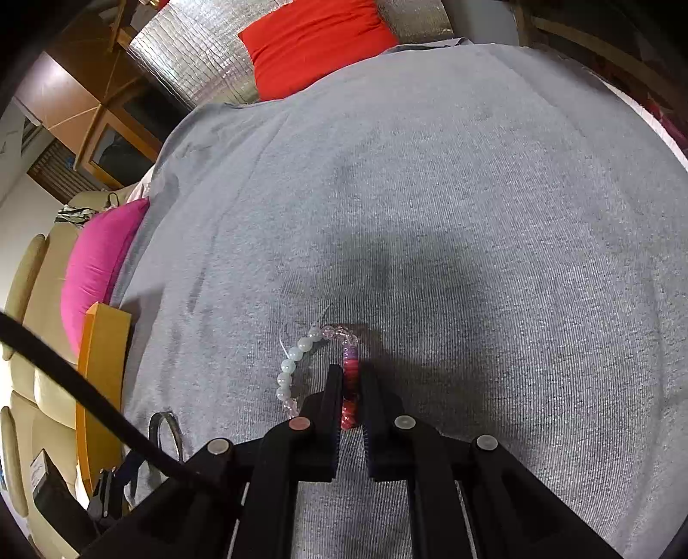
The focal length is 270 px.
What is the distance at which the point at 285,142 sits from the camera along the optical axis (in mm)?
274

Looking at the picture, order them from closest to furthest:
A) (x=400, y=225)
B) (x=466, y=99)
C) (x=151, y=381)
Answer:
(x=400, y=225), (x=466, y=99), (x=151, y=381)

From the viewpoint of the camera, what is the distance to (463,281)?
0.396 ft

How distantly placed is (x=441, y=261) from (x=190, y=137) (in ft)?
2.191

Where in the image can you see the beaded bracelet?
(318, 370)

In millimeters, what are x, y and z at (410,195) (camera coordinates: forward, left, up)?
(156, -39, 69)

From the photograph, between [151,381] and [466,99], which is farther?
[151,381]

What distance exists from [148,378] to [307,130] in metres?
0.335

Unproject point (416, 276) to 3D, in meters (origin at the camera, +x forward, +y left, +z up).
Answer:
(0.133, -0.035, 0.014)

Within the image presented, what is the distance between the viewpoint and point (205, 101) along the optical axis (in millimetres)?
691

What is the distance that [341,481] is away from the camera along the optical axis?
4.10 inches

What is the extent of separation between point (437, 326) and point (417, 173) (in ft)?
0.354

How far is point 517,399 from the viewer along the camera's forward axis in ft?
0.292

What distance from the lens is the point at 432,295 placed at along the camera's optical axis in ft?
0.410

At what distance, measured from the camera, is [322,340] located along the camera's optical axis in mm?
140

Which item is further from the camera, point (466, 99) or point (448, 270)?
point (466, 99)

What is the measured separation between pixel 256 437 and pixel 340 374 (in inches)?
2.79

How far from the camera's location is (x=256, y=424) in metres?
0.135
